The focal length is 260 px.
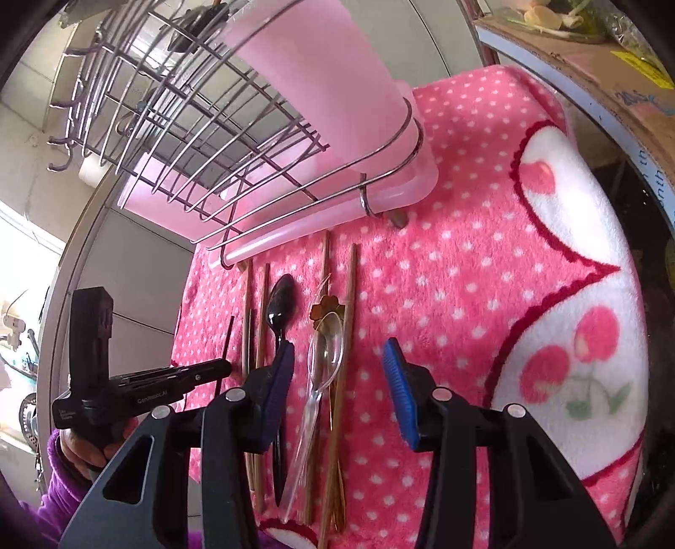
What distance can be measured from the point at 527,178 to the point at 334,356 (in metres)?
0.184

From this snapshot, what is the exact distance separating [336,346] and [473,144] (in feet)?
0.618

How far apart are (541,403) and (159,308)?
1.031 meters

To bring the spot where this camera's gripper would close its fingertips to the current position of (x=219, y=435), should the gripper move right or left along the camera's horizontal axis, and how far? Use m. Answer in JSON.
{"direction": "left", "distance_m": 0.034}

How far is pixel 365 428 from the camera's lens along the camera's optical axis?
0.144 metres

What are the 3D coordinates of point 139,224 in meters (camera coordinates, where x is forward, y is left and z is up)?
(0.775, 0.770, 0.211)

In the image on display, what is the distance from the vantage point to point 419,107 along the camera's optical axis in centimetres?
21.0

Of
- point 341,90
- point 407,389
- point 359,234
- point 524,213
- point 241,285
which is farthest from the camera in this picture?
point 241,285

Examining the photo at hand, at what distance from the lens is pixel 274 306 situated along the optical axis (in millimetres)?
222

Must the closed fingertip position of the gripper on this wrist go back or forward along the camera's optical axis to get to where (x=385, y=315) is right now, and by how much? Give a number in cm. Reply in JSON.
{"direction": "forward", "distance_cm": 3.6}

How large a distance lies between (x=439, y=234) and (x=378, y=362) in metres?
0.093

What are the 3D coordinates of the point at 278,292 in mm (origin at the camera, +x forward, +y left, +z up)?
(229, 54, -12)

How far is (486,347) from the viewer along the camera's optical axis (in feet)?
0.399

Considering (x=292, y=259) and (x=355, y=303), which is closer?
(x=355, y=303)

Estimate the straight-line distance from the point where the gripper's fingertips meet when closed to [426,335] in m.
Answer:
0.053

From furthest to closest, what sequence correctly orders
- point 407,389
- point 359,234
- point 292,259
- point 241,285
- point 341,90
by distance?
point 241,285
point 292,259
point 359,234
point 341,90
point 407,389

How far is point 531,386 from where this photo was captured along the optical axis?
0.326 ft

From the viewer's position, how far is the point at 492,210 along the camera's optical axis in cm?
14.6

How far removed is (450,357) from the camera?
0.132 m

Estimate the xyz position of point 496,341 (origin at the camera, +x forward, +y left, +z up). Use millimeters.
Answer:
(119, -85, -34)

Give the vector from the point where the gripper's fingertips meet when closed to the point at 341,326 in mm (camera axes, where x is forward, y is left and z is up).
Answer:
(47, -1, 4)

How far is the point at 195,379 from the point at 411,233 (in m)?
0.213

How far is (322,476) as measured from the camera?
14.3cm

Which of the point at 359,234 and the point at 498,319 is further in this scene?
the point at 359,234

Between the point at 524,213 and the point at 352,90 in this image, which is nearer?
the point at 352,90

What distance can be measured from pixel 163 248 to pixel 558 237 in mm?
1118

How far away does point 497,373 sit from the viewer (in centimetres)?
11.4
